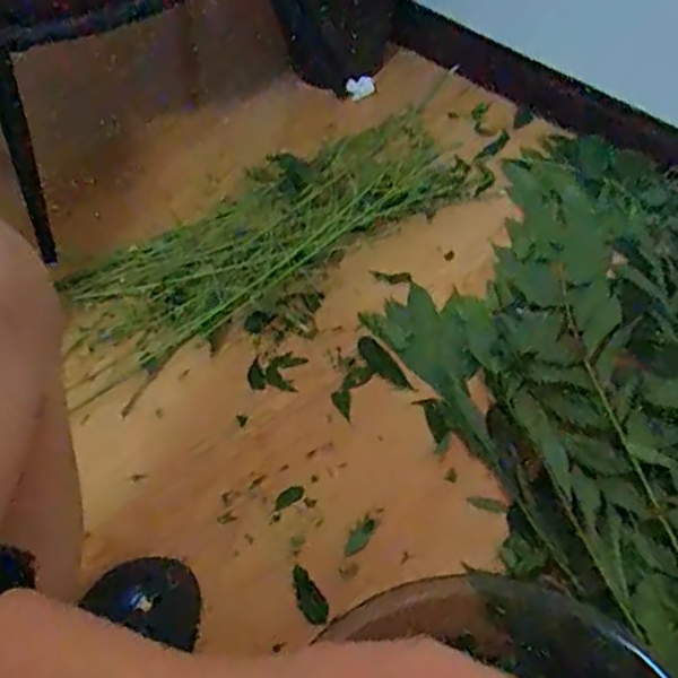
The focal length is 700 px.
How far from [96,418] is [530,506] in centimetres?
50.7

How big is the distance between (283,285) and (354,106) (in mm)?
387

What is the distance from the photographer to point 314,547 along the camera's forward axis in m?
0.744

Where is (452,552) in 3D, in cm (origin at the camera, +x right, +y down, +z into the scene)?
(11.8, 22.2, 73.1)

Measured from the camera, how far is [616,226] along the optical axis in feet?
3.087

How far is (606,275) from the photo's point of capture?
35.33 inches

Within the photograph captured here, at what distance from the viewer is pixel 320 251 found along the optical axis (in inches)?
36.91

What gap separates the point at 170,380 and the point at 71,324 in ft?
0.499

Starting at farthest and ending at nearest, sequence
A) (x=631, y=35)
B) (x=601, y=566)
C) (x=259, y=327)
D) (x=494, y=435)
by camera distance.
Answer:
(x=631, y=35), (x=259, y=327), (x=494, y=435), (x=601, y=566)

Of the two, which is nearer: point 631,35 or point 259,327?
point 259,327

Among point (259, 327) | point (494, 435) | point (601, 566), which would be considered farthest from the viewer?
point (259, 327)

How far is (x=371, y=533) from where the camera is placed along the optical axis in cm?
74.9

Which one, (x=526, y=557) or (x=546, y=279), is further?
(x=546, y=279)

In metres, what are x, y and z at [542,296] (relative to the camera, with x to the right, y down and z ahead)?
(0.262, -0.054, 0.899)

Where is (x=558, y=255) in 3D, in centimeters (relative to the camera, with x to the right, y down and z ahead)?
(29.5, -11.2, 94.2)

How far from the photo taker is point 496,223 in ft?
3.240

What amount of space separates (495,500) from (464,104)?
65.2cm

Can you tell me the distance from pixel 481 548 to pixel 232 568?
260 mm

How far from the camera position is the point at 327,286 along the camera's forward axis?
92.9 centimetres

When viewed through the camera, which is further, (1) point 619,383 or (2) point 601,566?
(1) point 619,383

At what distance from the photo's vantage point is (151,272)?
927 mm

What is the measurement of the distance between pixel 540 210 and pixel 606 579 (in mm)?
524

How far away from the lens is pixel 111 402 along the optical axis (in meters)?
0.850
